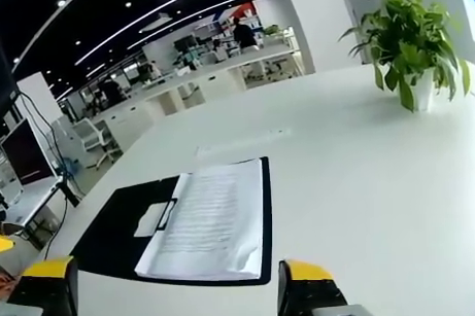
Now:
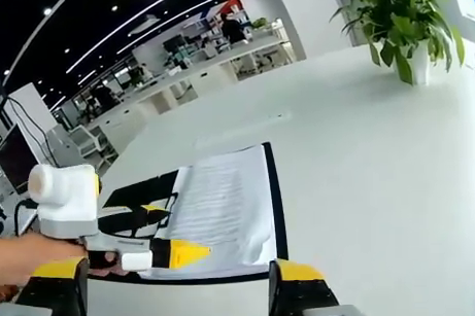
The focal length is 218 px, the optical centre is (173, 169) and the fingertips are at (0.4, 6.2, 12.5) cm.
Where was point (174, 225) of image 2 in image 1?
[171, 229]
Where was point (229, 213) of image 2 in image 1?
[222, 223]
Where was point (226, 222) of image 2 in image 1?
[219, 231]
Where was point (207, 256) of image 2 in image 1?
[199, 261]
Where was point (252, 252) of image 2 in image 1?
[239, 260]
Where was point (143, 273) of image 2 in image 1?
[140, 271]
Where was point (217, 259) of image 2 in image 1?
[208, 265]
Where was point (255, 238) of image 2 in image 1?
[243, 248]
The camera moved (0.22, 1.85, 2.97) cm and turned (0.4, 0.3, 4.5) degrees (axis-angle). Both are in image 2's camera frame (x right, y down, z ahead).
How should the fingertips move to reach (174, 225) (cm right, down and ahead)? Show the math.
Same point in image 1: (171, 229)
Lens distortion: small
Without the rotation = (171, 229) rotated by (-0.4, -0.3, -4.5) degrees = (175, 231)
Disparity in y = 231 - 225 = 6 px, too small to triangulate
Estimated depth ~ 38.2 cm
Right of the camera ~ 0.1 cm
Down from the camera ~ 10.2 cm
From the fingertips = (right, down, depth) - fingertips = (0.1, 10.2, 38.2) - (0.4, 6.2, 12.5) = (-0.3, 4.0, 25.7) cm
Between the fingers? no
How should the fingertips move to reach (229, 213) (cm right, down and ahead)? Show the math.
Same point in image 1: (222, 223)
Lens distortion: small
Without the rotation = (222, 223) rotated by (-0.4, -0.3, -4.5) degrees = (225, 221)
Disparity in y = 221 - 213 = 8 px, too small to triangulate
Estimated depth ~ 33.8 cm
Right of the camera ~ 8.9 cm
Down from the camera ~ 7.1 cm
From the fingertips = (right, down, depth) - fingertips = (8.9, 7.1, 33.8) - (0.4, 6.2, 12.5) = (8.5, 0.9, 21.3) cm
Between the fingers? no
